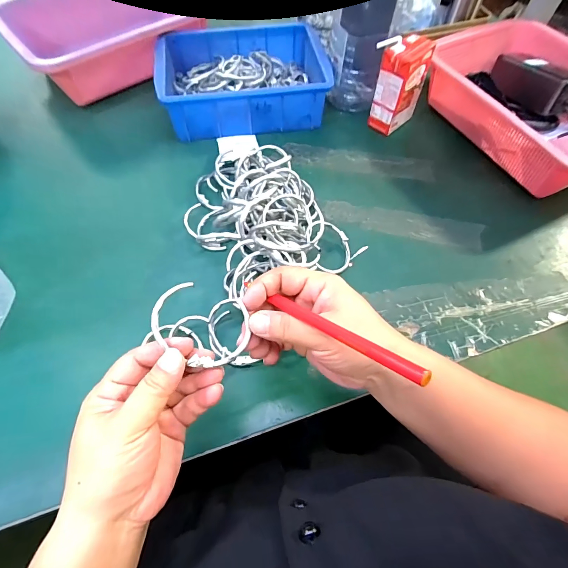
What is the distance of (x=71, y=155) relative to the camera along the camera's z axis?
1.649ft

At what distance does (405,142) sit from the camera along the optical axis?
510mm

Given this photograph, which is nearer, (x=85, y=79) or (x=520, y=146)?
(x=520, y=146)

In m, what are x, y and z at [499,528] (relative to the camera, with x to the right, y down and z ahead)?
(0.118, 0.134, 0.184)

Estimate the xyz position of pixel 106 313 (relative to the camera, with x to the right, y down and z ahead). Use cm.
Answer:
(-20.0, 3.3, 37.7)

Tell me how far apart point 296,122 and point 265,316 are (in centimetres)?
37.5

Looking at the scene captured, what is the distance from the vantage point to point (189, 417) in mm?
240

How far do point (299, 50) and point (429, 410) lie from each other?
57.9cm

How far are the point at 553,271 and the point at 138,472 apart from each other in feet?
1.525

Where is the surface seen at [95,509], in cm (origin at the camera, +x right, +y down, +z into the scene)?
(-10.3, 12.3, 18.3)

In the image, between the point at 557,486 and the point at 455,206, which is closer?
the point at 557,486

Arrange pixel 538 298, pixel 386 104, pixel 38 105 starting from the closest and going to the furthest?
pixel 538 298 < pixel 386 104 < pixel 38 105

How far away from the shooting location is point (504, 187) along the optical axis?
0.470 m

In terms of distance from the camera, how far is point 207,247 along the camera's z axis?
1.346 ft

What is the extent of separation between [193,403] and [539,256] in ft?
1.381

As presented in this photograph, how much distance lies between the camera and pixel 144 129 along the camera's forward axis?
1.724 ft

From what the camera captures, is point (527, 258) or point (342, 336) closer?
point (342, 336)

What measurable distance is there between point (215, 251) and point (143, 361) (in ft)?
0.667

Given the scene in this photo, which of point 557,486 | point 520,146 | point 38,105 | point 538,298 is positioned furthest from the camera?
point 38,105

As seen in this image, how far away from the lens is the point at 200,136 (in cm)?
50.0

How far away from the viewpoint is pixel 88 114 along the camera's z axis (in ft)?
1.768

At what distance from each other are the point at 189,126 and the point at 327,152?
0.204 metres

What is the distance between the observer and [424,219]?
436mm
